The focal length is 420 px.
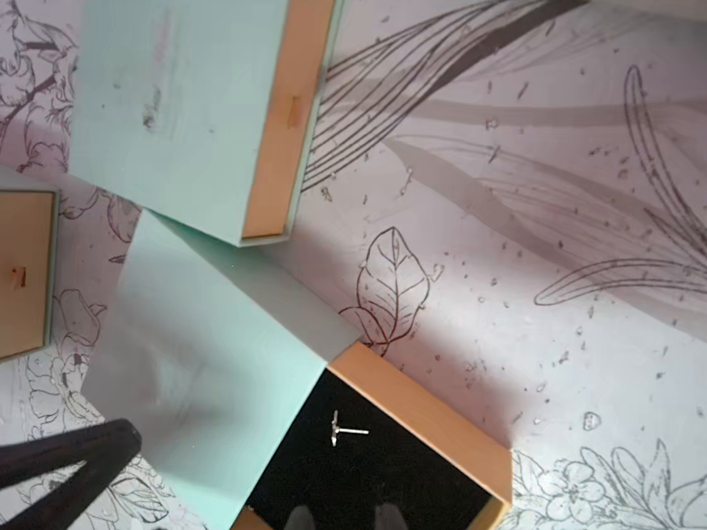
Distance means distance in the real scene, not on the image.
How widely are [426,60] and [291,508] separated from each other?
0.565ft

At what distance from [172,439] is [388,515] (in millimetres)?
119

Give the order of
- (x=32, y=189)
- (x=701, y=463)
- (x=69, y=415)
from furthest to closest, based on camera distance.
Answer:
(x=69, y=415) > (x=32, y=189) > (x=701, y=463)

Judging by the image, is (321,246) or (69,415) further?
(69,415)

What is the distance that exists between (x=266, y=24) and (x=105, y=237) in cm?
14.5

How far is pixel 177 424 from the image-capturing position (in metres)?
0.17

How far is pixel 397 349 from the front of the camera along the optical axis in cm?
16.9

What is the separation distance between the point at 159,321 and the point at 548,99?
159 mm

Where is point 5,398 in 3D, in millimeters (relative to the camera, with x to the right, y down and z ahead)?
(-235, 84, 274)

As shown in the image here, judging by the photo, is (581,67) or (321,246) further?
(321,246)

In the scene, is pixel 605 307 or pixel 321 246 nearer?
pixel 605 307

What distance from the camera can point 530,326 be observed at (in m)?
0.15

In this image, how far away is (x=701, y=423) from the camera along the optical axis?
13.5cm

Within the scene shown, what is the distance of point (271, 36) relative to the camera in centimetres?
13.7

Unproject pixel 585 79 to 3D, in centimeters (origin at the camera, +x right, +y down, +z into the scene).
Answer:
(7.2, -5.4, 13.8)

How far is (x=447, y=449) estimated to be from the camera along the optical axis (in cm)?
13.4

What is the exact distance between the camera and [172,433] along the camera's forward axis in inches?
6.71

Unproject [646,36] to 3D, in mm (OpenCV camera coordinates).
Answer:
(86, -63, 132)

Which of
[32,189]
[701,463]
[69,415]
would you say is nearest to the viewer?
[701,463]

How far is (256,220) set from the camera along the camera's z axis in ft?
0.51

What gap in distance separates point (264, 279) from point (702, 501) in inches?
6.53

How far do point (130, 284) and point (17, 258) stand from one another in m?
0.10

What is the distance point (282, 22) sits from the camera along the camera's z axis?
5.32 inches
